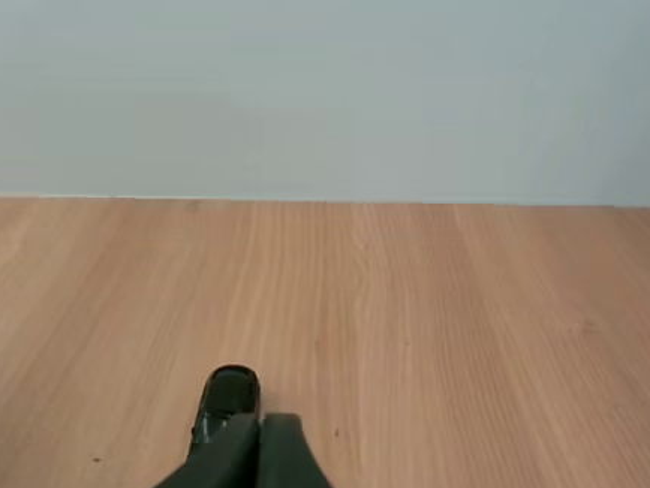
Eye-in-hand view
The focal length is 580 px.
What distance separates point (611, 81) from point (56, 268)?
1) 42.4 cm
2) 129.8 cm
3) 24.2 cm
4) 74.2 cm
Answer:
1)
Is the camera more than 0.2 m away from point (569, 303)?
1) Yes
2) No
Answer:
1)
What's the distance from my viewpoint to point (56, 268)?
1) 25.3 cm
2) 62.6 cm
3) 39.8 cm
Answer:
3)
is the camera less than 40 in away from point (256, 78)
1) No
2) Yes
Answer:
2)
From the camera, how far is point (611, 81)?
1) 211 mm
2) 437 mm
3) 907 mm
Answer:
2)
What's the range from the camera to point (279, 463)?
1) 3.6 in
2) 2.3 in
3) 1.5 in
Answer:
1)
